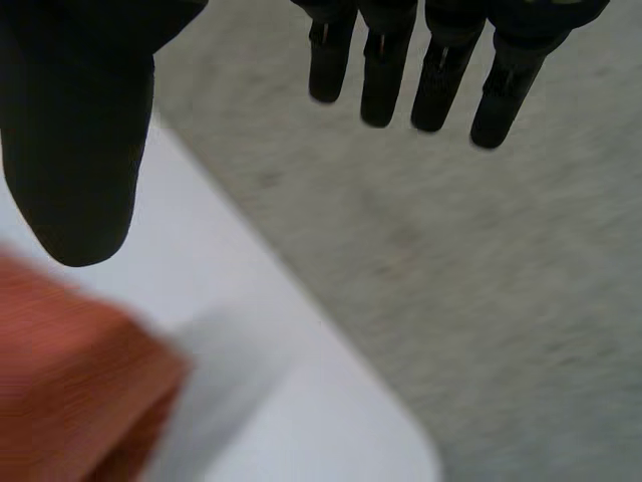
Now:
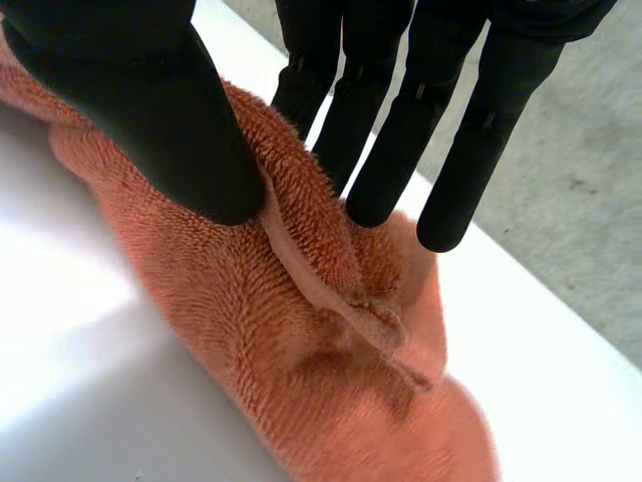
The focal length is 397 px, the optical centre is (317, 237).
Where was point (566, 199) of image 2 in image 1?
[374, 280]
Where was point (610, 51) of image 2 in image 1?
[409, 171]
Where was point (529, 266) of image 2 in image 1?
[344, 333]
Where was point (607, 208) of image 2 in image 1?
[402, 292]
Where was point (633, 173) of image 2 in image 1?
[420, 267]
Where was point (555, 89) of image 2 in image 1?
[371, 191]
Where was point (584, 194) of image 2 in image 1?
[387, 278]
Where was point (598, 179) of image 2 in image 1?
[397, 268]
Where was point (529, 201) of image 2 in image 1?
[347, 278]
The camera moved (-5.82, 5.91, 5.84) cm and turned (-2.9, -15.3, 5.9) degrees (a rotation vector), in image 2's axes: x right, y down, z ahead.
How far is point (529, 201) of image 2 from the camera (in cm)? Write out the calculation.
In image 1: (347, 278)
Lens distortion: small
With the camera's turn undone = (347, 278) rotated by (2.9, 15.3, -5.9) degrees = (461, 250)
Disparity in x = 461 - 529 = -68 px
Pixels from centre = 461 - 317 = 144 px
Depth = (focal length * move right - pixels from centre * move ahead) / disparity = (397 * (-5.82) - 144 * 5.84) / (-68) = (-2310.54 - 840.96) / (-68) = -3151.5 / (-68) = 46.3 cm
